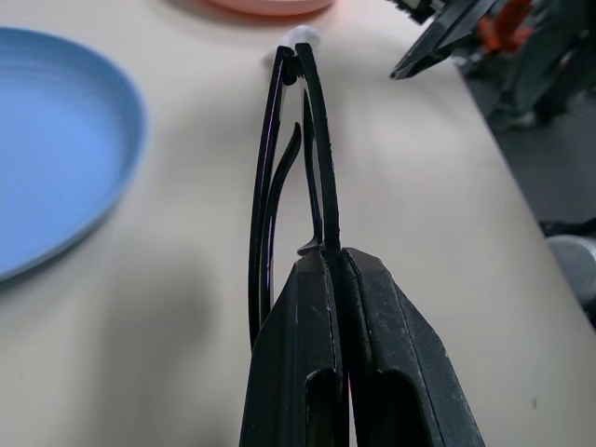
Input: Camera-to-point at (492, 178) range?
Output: 0.285 m from the camera.
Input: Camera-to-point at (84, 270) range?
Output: 0.184 m from the camera.
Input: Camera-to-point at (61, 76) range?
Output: 0.243 m from the camera.
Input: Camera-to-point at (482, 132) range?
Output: 0.314 m from the camera.
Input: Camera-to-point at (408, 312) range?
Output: 0.069 m from the camera.
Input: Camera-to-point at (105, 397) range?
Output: 0.156 m from the camera.
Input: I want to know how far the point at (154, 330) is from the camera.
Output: Roughly 0.175 m.
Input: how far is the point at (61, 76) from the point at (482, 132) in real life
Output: 0.327 m
